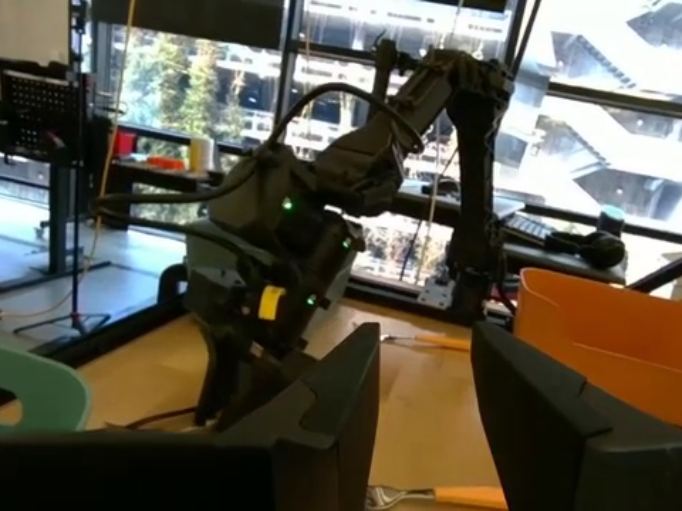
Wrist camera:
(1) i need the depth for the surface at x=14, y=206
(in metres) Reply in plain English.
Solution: It's roughly 3.67 m from the lens.
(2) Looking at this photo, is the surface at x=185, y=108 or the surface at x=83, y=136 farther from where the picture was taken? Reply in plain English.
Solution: The surface at x=185, y=108 sits farther back.
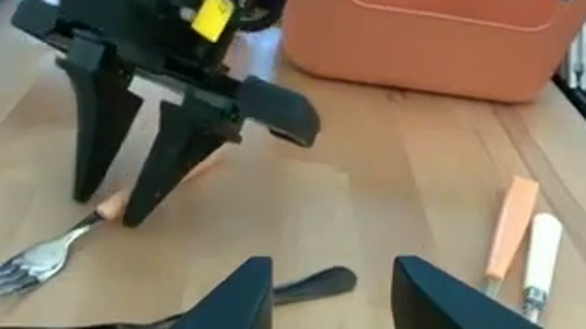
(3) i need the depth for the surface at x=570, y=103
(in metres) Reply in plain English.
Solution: It's roughly 0.58 m from the lens.
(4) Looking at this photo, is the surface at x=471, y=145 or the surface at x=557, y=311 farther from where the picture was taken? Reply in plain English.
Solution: The surface at x=471, y=145 sits farther back.
